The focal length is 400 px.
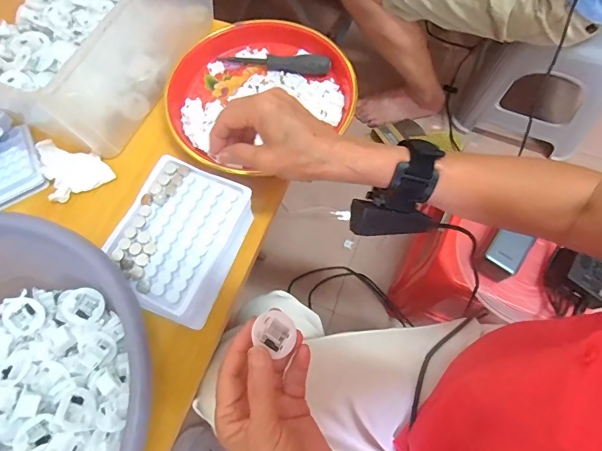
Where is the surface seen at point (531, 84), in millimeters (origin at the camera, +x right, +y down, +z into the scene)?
(503, -307, 866)

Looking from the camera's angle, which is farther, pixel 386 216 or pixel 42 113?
pixel 42 113

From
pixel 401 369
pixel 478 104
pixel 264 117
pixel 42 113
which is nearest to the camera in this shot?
pixel 264 117

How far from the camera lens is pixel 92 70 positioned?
491 mm

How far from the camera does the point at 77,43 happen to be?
495 millimetres

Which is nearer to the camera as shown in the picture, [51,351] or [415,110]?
[51,351]

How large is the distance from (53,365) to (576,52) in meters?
0.974

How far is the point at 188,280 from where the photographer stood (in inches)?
13.63

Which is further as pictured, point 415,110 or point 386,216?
point 415,110

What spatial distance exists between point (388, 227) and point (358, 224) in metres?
0.028

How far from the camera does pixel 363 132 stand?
106.6cm

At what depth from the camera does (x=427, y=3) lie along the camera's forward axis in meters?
0.714

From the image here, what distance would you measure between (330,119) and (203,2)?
233 mm

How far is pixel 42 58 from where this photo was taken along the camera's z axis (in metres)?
0.487

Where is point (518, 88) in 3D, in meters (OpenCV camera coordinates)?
(0.486, -0.307, 0.889)

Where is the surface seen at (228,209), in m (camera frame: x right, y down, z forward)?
(-0.068, -0.015, 0.371)

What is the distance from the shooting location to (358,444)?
1.267ft

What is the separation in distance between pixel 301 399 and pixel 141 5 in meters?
0.507

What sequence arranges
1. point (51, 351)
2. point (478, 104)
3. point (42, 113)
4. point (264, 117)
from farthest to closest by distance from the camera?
point (478, 104)
point (42, 113)
point (51, 351)
point (264, 117)

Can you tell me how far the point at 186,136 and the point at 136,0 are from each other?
0.204 m

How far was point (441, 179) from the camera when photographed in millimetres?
326

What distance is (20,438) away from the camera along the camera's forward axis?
310mm

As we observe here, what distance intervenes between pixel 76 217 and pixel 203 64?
0.798 feet
